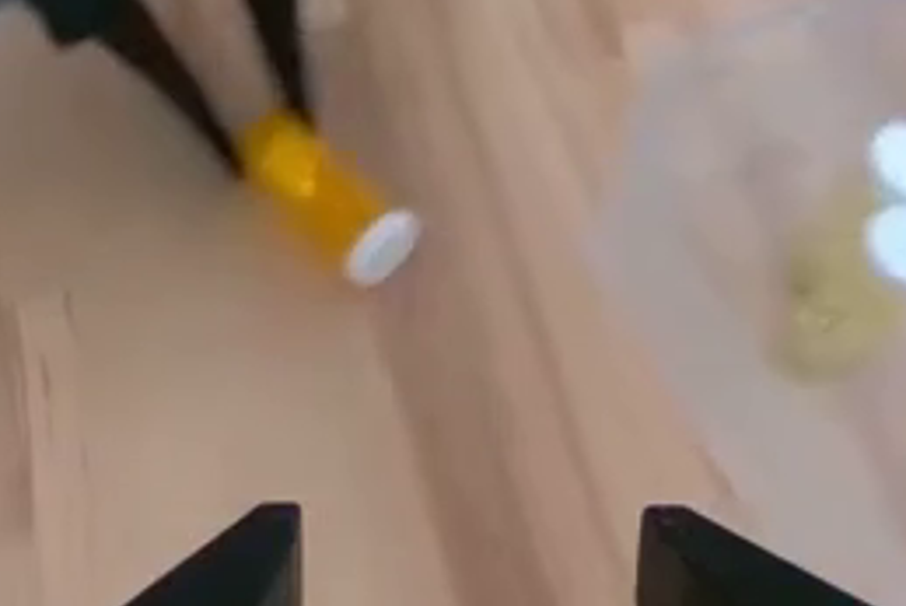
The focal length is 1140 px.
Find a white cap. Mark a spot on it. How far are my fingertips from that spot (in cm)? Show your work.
Where the fingertips would meet: at (492, 548), depth: about 10.9 cm
White cap: at (390, 239), depth: about 35.9 cm
Forward = object depth - fingertip depth = 35.9 - 10.9 = 25.0 cm
Right of the fingertips: about -0.8 cm
Down from the fingertips: about -5.4 cm
Total distance = sqrt(forward^2 + right^2 + down^2) = sqrt(25.0^2 + (-0.8)^2 + (-5.4)^2) = 25.6 cm
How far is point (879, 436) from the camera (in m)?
0.364
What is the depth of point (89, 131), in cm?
37.4
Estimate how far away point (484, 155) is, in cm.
39.1
